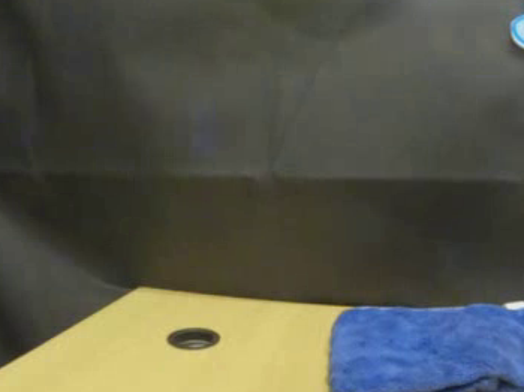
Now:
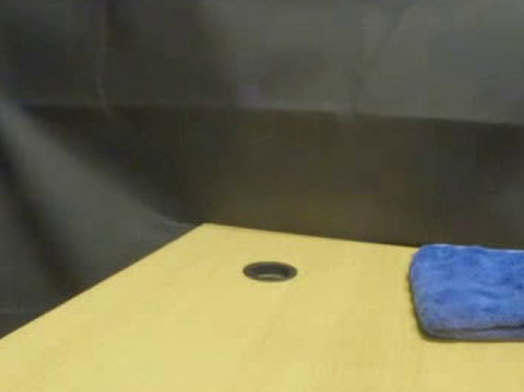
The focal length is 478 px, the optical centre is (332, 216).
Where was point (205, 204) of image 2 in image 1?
[137, 269]
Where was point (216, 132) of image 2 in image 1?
[141, 197]
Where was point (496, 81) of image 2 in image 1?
[417, 134]
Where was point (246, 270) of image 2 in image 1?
[171, 337]
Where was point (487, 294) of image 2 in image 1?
[398, 361]
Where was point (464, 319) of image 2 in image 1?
[371, 389]
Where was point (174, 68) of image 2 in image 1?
[98, 133]
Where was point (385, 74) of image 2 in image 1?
[303, 133]
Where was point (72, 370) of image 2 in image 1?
out of view
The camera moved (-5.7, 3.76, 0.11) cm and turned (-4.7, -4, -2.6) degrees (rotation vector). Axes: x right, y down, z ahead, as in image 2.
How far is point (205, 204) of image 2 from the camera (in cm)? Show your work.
Same point in image 1: (137, 269)
Lens distortion: too large to triangulate
Estimated depth ≈ 67.5 cm
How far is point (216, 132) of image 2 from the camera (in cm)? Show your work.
Same point in image 1: (141, 197)
Lens distortion: too large to triangulate
Estimated depth ≈ 62.5 cm
